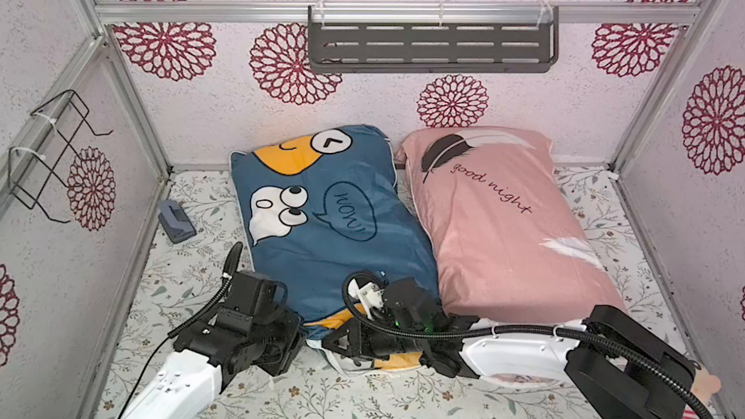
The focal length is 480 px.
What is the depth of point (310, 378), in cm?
89.5
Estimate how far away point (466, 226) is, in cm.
94.4
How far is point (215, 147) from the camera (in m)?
1.240
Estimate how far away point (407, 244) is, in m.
0.996
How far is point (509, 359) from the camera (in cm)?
59.2
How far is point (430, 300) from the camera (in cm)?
68.4
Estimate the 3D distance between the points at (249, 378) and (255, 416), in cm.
7.0
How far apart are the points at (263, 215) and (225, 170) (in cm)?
26.3
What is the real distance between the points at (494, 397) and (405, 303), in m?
0.334
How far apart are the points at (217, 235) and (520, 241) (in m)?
0.663
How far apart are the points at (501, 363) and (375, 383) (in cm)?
34.1
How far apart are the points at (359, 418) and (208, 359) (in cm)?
38.4
